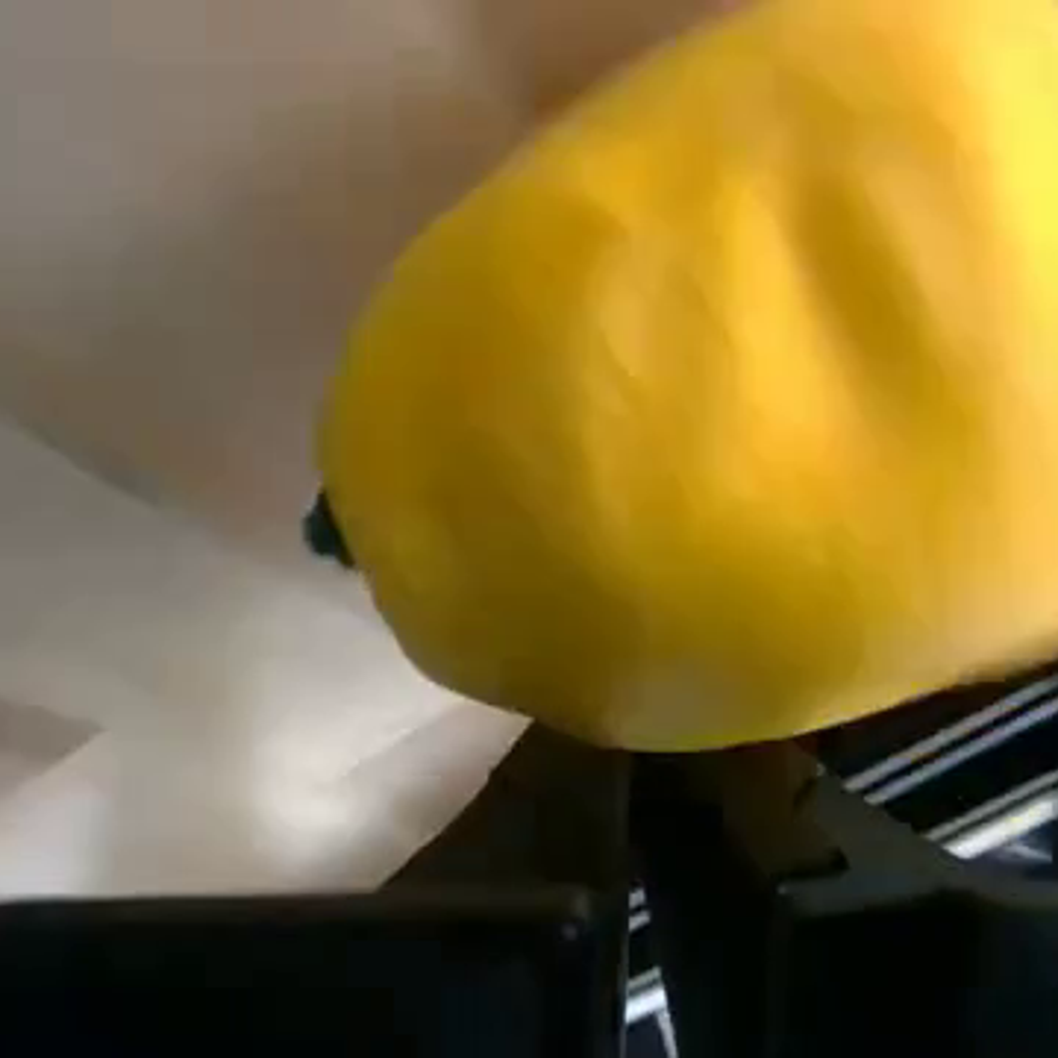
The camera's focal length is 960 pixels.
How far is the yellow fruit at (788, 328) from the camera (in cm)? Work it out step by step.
Actual size ≈ 5.3 cm
Endpoints: (653, 57), (964, 680)
Apparent size = √((964 - 653)² + (680 - 57)²) = 696 px
Depth = focal length × actual size / apparent size = 960 × 5.3 / 696 = 7.3 cm
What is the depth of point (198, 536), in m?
0.109
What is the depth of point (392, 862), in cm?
18.6
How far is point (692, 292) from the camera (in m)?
0.066
